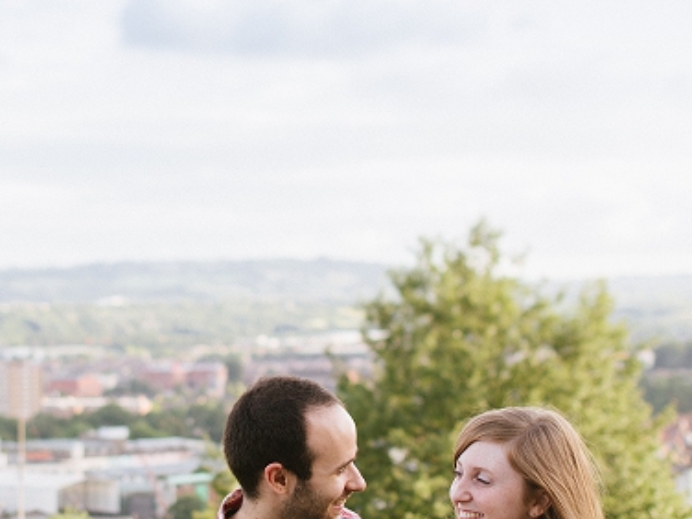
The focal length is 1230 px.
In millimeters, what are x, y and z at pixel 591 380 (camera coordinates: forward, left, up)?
(13404, -2707, -1331)

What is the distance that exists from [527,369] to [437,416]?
1132 millimetres

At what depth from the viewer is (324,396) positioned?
3256 millimetres

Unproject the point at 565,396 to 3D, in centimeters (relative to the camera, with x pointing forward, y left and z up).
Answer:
(1295, -234, -146)

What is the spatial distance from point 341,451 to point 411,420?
9.67 m

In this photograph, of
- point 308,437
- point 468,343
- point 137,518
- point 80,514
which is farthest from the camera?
point 137,518

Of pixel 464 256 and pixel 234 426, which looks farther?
pixel 464 256

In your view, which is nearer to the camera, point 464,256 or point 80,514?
point 464,256

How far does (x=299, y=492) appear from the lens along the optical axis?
3218mm

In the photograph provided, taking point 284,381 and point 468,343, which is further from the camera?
point 468,343

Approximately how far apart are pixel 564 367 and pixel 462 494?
32.4 ft

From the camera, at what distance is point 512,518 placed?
134 inches

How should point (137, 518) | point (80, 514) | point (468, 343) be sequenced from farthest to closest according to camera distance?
point (137, 518), point (80, 514), point (468, 343)

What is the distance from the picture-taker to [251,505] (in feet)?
10.9

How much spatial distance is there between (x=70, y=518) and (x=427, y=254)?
30760 millimetres

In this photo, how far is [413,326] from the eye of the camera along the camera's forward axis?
1355 cm

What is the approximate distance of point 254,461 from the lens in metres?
3.22

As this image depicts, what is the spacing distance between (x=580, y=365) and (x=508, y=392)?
3.37ft

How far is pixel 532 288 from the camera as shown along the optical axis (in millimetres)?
14109

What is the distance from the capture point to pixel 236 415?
10.7ft

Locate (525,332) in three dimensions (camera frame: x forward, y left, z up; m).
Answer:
(13.42, -1.97, -0.80)

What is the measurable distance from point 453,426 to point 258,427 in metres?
9.62

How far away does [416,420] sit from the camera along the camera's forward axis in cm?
1284
